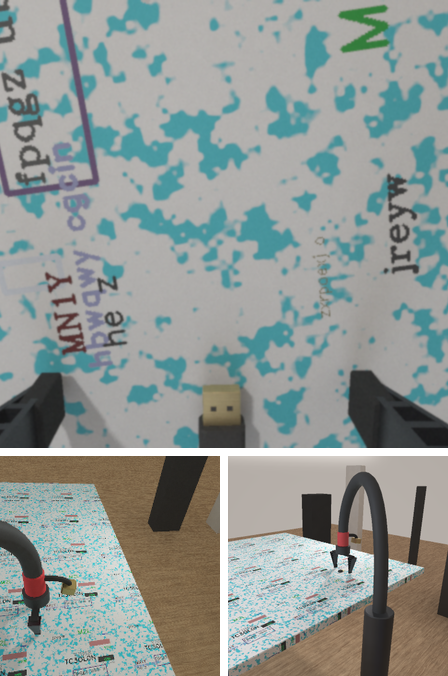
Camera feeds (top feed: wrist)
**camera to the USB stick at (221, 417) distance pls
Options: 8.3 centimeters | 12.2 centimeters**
12.2 centimeters

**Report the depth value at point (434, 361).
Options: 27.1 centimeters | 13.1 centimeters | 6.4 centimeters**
13.1 centimeters

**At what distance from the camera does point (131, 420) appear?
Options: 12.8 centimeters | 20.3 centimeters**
12.8 centimeters

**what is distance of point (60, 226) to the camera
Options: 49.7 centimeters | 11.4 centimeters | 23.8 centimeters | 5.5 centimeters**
11.4 centimeters

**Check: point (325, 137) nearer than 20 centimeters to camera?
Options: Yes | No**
Yes

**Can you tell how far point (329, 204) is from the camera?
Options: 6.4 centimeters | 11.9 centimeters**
11.9 centimeters

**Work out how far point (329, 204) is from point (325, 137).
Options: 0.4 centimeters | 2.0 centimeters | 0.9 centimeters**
2.0 centimeters

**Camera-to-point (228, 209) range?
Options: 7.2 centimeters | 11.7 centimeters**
11.7 centimeters

